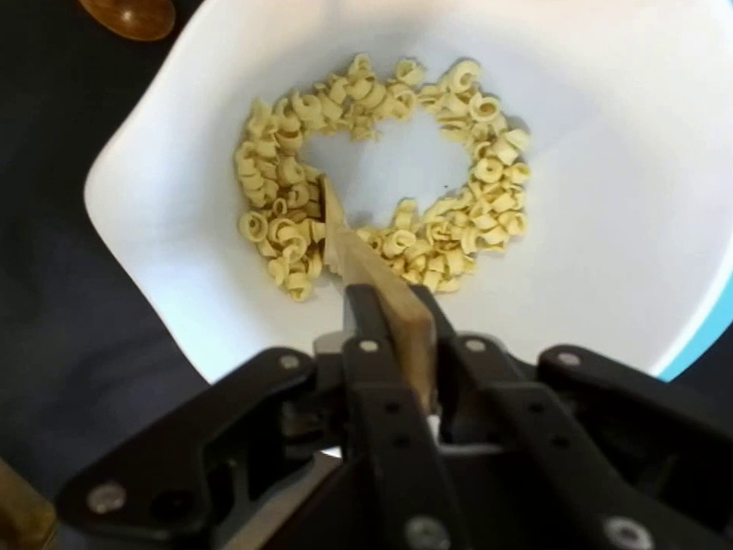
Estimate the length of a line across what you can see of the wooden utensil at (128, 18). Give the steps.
Physical size ≈ 5.1 cm
Edge pixels: (95, 18), (174, 18)
Size in pixels = 174 − 95 = 79 px
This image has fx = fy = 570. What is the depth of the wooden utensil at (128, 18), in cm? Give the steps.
Distance = focal length × physical size / size in pixels = 570 × 5.1 / 79 = 36.8 cm
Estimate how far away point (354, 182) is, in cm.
40.2
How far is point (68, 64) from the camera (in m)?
0.39
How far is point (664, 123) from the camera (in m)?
0.29
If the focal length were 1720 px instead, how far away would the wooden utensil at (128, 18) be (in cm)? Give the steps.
Distance = focal length × physical size / size in pixels = 1720 × 5.1 / 79 = 111.0 cm
